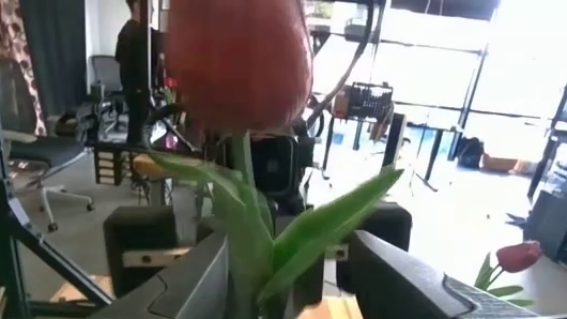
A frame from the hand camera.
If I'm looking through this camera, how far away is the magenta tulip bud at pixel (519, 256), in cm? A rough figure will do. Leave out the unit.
44
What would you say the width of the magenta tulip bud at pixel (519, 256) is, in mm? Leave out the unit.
32
